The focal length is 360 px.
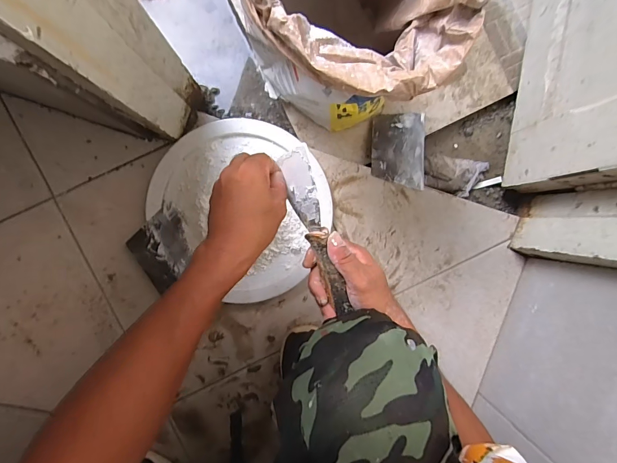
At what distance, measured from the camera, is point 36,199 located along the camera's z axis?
24.37 inches

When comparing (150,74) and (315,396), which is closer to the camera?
(315,396)

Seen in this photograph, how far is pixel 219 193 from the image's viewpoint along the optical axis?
358 mm

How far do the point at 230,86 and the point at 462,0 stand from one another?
0.482 meters

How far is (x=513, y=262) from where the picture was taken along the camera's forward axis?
0.644 meters

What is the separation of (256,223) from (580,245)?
0.448 metres

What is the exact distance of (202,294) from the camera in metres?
0.324

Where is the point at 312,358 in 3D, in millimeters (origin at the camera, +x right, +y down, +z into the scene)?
(3, 91, 256)

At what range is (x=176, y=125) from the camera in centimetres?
58.1

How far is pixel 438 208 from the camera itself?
24.89 inches

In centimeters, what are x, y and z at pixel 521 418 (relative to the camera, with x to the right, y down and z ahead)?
(32.7, 28.6, 54.0)

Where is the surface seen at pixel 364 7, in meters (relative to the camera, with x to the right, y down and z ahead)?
(0.095, -0.378, 0.601)

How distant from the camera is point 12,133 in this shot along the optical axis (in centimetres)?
61.1

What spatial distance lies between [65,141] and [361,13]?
0.547 meters

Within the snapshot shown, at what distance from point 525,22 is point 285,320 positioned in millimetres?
713

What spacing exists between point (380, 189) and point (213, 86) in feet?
1.208

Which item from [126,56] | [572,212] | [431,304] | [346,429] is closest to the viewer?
[346,429]

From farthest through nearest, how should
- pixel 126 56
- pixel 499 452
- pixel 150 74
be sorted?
1. pixel 150 74
2. pixel 126 56
3. pixel 499 452

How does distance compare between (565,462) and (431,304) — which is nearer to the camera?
(565,462)

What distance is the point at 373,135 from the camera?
643 mm

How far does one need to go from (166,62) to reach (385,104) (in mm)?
372

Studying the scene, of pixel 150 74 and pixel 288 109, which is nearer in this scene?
pixel 150 74

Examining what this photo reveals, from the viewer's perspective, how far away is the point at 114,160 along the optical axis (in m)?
0.616
